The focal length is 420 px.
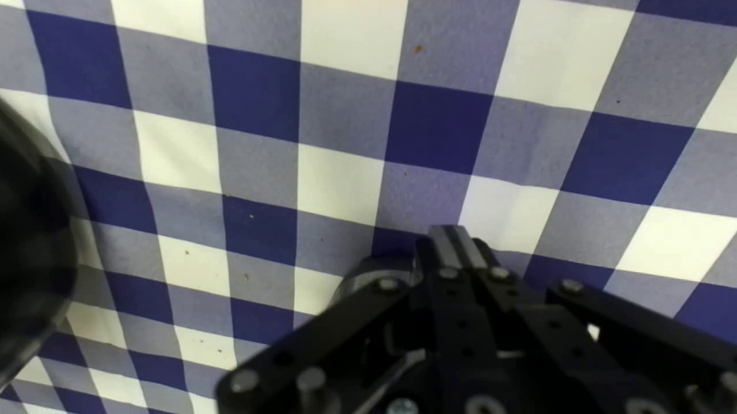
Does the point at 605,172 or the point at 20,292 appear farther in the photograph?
the point at 20,292

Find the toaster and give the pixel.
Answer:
(360, 279)

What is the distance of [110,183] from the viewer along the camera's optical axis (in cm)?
24.4

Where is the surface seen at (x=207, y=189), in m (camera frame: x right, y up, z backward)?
(-0.090, 0.010, -0.237)

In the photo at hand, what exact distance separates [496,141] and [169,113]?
163 millimetres

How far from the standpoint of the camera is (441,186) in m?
0.216

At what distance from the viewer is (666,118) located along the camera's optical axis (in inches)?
7.17

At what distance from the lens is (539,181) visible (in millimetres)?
206

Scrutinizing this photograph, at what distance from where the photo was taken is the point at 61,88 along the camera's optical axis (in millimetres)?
216

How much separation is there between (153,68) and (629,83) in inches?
8.43

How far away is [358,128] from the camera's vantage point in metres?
0.205

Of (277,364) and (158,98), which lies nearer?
(277,364)

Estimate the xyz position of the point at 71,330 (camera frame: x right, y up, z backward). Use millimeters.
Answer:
(-230, -95, -328)

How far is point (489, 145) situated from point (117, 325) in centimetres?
29.7

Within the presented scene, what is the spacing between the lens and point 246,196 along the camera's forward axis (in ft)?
0.775

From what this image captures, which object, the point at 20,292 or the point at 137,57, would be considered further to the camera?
the point at 20,292

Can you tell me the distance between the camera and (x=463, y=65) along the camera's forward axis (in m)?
0.182

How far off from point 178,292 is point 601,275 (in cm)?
26.4
